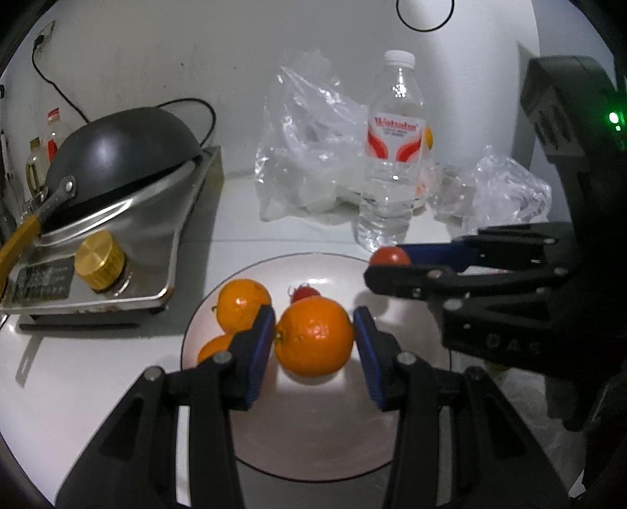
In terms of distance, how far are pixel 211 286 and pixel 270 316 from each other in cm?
13.7

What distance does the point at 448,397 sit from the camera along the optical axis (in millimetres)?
62

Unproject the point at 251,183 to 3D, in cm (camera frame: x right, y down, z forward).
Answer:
(-12.4, -14.4, 47.0)

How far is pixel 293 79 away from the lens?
0.729ft

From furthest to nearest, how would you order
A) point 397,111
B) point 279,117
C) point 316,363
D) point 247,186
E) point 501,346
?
point 247,186 → point 279,117 → point 397,111 → point 316,363 → point 501,346

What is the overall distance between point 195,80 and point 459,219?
58.1 centimetres

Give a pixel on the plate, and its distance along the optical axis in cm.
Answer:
[313,450], 9.9 cm

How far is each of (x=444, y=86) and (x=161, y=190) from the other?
0.699 m

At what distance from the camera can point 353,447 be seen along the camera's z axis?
0.098 m

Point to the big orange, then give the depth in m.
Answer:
[313,335], 0.104 m

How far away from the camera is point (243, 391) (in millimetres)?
65

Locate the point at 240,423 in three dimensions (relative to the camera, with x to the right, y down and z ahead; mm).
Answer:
(-41, 99, 109)

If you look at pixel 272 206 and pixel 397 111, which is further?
pixel 272 206

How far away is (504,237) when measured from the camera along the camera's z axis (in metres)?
0.109

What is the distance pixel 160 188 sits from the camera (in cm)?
21.5

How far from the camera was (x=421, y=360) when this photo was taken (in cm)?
7.3

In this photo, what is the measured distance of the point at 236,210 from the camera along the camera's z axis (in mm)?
360

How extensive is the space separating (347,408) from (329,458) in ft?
0.121

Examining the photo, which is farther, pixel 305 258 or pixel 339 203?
pixel 339 203
